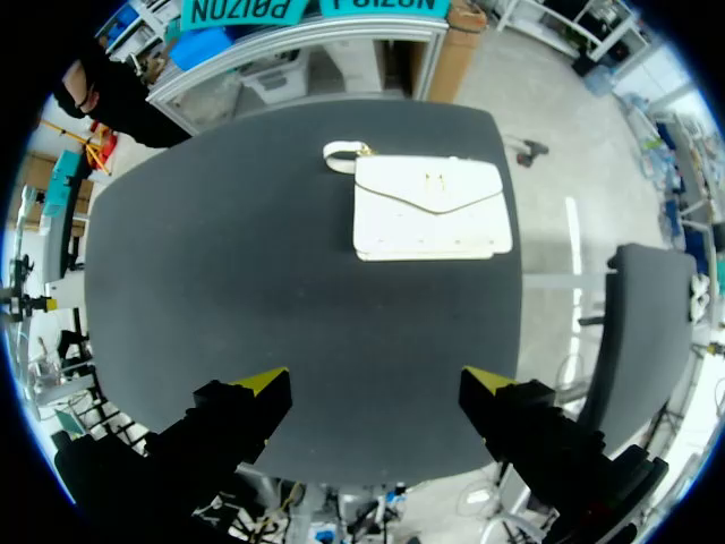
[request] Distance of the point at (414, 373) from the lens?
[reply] about 326 millimeters
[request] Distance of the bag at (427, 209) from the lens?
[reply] about 263 millimeters
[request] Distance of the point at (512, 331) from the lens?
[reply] about 327 millimeters
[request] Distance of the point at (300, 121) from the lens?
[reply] about 328 millimeters
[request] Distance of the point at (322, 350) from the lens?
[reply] about 327 millimeters
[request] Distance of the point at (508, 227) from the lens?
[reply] about 267 millimeters
